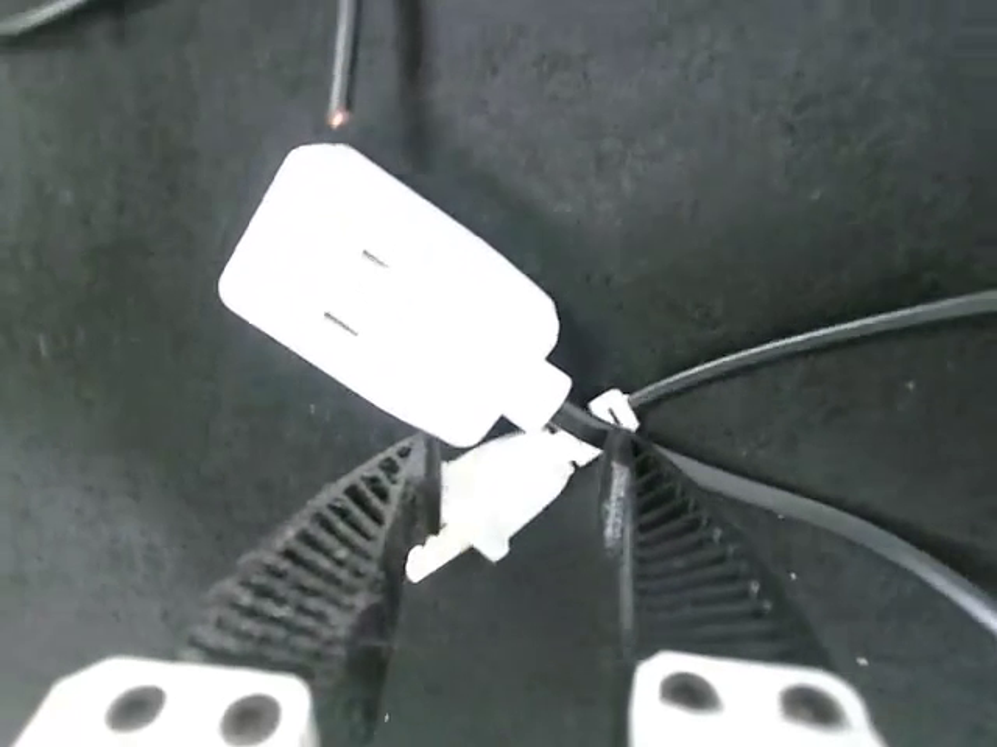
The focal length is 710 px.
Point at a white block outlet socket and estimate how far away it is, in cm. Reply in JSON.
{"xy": [391, 319], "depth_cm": 11.3}
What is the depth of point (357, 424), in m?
0.14
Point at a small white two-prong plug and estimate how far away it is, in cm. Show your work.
Location: (485, 498)
Opposite edges: (447, 463), (519, 529)
Span in the image = sqrt((519 - 447)**2 + (529 - 463)**2) = 98 px
Actual span ~ 1.8 cm
Distance from the camera = focal length * actual span / span in the image = 710 * 1.8 / 98 = 13.0 cm
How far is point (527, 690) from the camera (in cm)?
15.3
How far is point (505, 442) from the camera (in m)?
0.13
